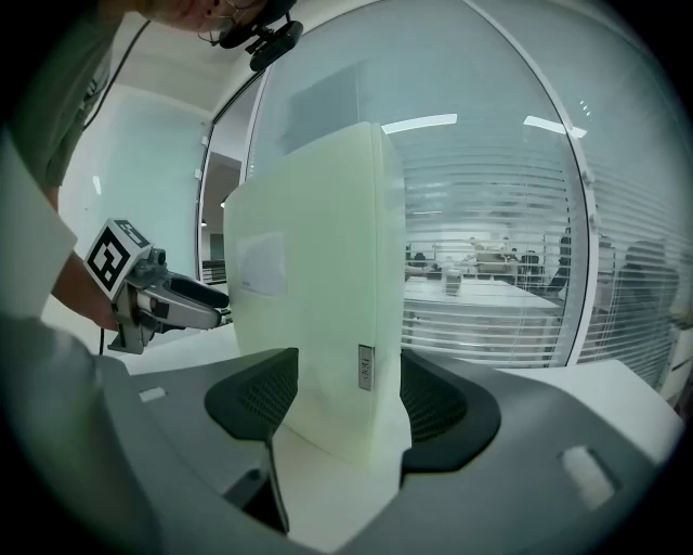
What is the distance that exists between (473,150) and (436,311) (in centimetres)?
37.3

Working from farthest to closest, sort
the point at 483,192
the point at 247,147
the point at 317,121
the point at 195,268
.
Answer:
the point at 195,268 → the point at 247,147 → the point at 317,121 → the point at 483,192

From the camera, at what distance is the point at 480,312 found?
0.29 meters

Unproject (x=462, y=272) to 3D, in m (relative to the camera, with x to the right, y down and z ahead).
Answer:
(0.244, 0.003, 0.307)

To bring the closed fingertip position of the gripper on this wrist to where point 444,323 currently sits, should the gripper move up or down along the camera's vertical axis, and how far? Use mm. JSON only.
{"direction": "down", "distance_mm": 66}

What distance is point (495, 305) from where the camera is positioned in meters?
0.28

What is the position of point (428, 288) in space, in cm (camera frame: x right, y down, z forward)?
(18.0, 3.9, 34.6)

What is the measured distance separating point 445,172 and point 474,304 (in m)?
0.29

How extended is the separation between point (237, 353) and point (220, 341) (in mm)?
96

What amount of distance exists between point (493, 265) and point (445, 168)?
0.23 meters

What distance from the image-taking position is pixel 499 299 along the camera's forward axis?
271 millimetres

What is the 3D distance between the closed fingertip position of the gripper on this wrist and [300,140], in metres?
0.64

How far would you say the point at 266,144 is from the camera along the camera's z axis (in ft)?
1.78

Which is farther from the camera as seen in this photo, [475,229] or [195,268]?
[195,268]

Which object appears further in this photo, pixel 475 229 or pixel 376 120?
pixel 376 120

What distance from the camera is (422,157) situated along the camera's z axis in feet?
1.03

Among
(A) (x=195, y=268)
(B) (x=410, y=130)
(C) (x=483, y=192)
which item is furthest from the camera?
(A) (x=195, y=268)

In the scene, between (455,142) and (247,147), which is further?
(247,147)

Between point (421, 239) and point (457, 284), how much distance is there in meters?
0.13

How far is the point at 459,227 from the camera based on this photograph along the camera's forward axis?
0.986ft

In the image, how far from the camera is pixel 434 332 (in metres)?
0.34

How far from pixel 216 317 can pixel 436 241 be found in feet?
1.33

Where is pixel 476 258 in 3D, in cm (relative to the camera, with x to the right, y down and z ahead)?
(26.9, -2.7, 29.0)

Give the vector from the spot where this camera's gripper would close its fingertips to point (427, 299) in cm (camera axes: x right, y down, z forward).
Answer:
(18.7, 1.2, 24.2)

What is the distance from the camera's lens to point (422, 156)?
312 mm

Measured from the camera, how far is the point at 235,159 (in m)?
1.43

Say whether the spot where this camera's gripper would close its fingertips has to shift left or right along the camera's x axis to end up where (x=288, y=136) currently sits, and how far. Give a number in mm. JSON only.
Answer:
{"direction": "left", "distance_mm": 215}
